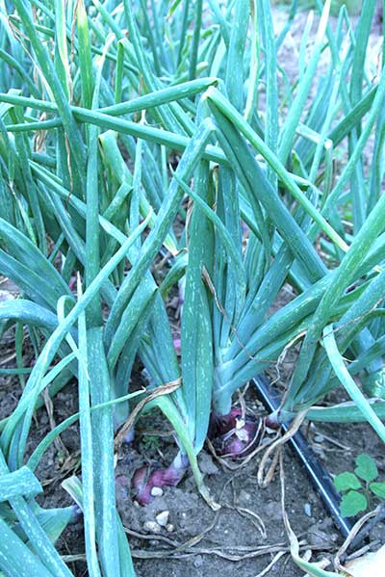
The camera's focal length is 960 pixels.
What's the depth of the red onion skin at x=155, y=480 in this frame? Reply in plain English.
From the look of it, the red onion skin at x=155, y=480 is 1.065 m from the camera.
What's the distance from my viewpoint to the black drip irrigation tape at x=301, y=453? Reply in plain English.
From where the picture was taken, the black drip irrigation tape at x=301, y=453 is about 1.104 m away.
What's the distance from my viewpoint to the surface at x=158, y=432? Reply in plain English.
From the look of it, the surface at x=158, y=432 is 1.104 m from the camera.
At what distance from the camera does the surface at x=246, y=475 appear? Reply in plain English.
Seen from the camera, the surface at x=246, y=475 lies at a depth of 1.093 m.
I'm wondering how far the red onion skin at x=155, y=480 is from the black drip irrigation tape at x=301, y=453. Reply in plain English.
The 3D distance between the black drip irrigation tape at x=301, y=453 and the red onion skin at x=155, y=480 comes to 0.174 m.
